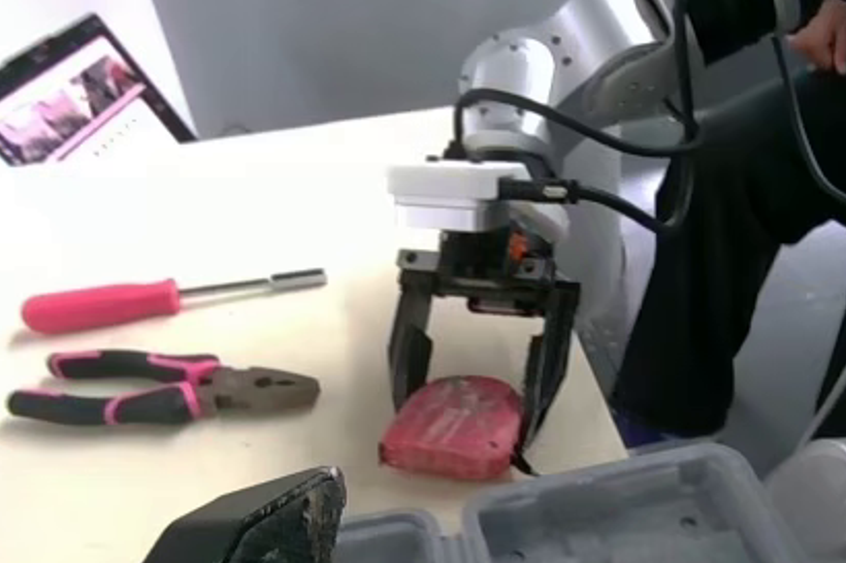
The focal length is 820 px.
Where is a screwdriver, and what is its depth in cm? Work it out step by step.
Position in the image: (77, 310)
Endpoints: (23, 317), (324, 276)
Size in the image = √((324 − 23)² + (317 − 276)²) = 304 px
True size ≈ 17.7 cm
Distance from the camera = focal length × true size / size in the image = 820 × 17.7 / 304 = 47.7 cm
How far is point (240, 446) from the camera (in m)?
0.391
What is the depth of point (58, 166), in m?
0.685
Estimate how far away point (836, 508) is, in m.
0.404
